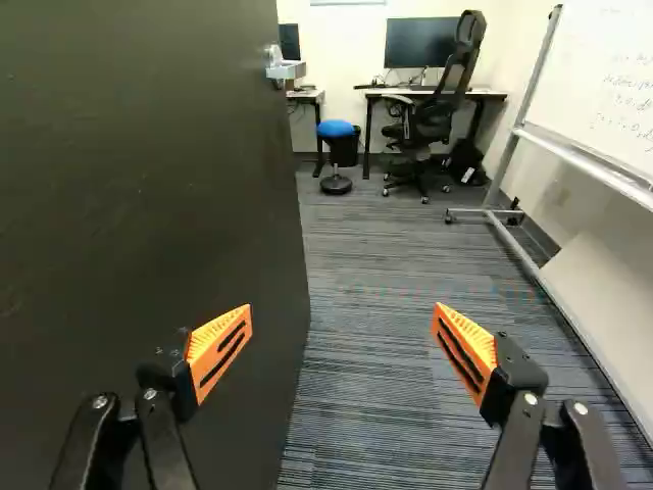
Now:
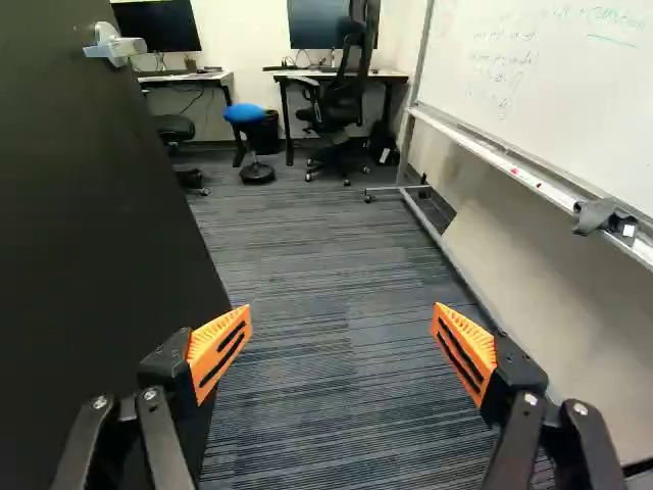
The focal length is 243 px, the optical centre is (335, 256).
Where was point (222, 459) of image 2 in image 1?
[300, 466]
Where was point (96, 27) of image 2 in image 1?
[270, 49]
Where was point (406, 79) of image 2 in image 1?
[504, 97]
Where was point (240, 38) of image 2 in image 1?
[337, 59]
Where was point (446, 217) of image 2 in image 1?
[543, 249]
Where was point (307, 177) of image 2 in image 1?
[384, 191]
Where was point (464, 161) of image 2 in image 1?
[576, 189]
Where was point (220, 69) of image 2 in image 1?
[314, 88]
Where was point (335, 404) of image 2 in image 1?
[416, 438]
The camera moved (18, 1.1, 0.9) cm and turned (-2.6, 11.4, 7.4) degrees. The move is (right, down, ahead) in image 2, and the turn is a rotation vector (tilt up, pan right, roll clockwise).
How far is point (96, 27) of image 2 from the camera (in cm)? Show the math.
Match in image 1: (270, 49)
Lens distortion: too large to triangulate
Depth by eye ≈ 45.3 cm
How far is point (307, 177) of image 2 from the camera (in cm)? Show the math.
Match in image 1: (384, 191)
Lens distortion: small
Corrected for the turn = (384, 191) rotated by (2.6, -11.4, -7.4) degrees = (326, 178)
Disparity in x = 326 - 307 = 19 px
Pixels from centre = 326 - 335 = -9 px
Depth = (focal length * move right - pixels from centre * move ahead) / disparity = (243 * 18 - (-9) * 0.9) / 19 = (4374 - (-8.1)) / 19 = 4382.1 / 19 = 230.6 cm
